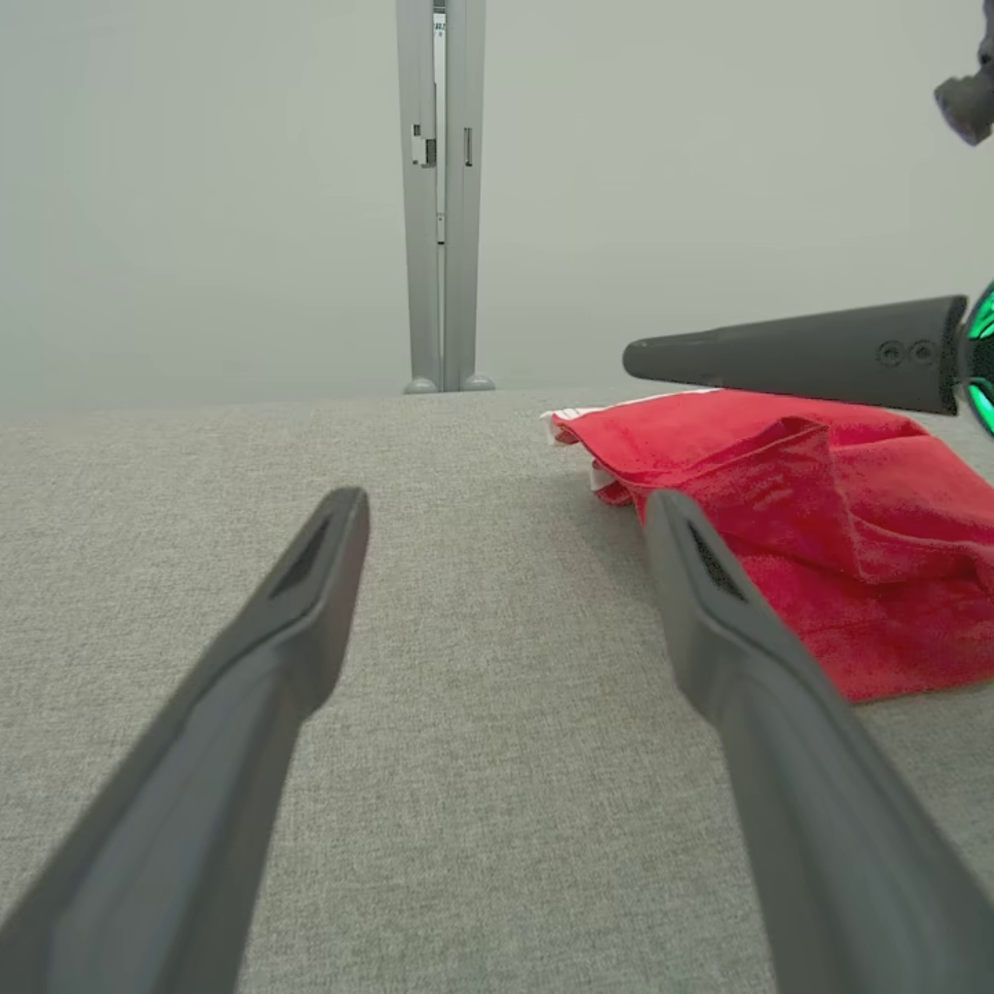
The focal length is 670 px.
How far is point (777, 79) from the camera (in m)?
0.674
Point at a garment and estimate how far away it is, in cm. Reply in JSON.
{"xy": [888, 552], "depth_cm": 23.3}
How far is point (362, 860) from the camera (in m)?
0.185
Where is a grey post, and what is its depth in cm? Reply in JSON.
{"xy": [439, 195], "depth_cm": 67.9}
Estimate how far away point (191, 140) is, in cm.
61.1
